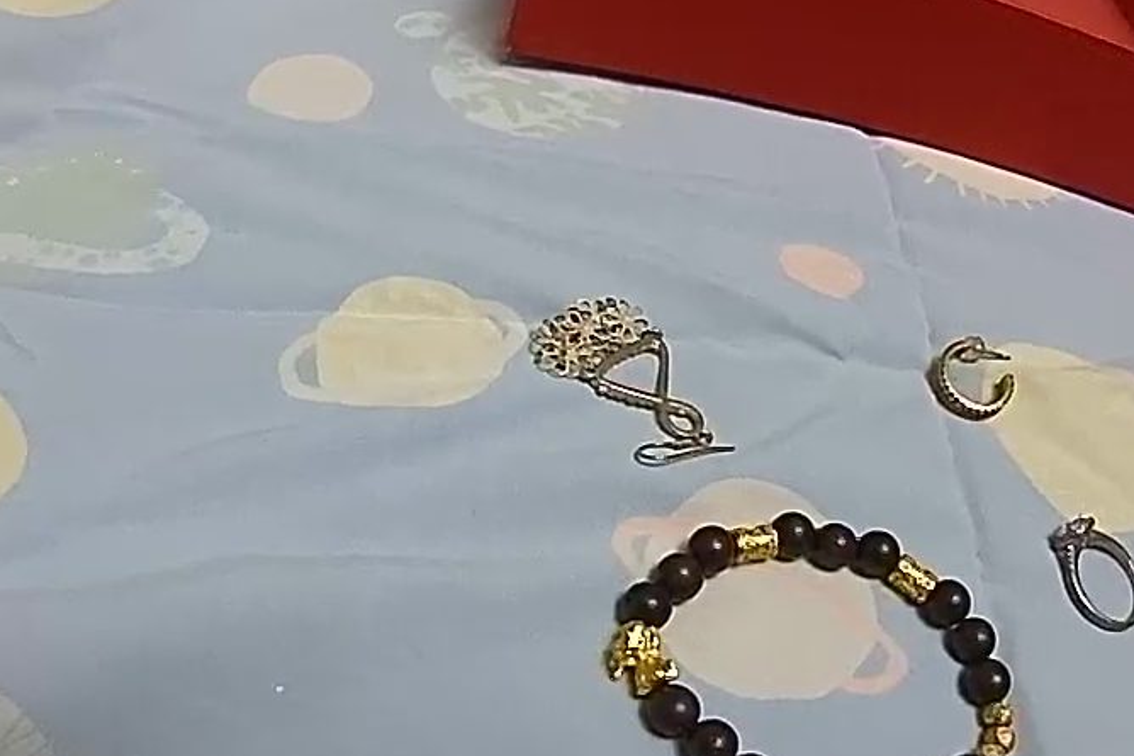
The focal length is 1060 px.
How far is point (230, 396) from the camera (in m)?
0.171
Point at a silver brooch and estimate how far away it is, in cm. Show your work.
Location: (623, 362)
Edges: (559, 313), (714, 452)
Size in pixels = sqrt((714 - 559)**2 + (452 - 313)**2) = 208 px
True size ~ 4.0 cm
Distance = focal length * true size / size in pixels = 1060 * 4.0 / 208 = 20.4 cm
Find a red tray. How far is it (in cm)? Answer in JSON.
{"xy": [907, 58], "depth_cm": 23.4}
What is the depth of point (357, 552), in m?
0.162
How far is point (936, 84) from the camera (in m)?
0.240
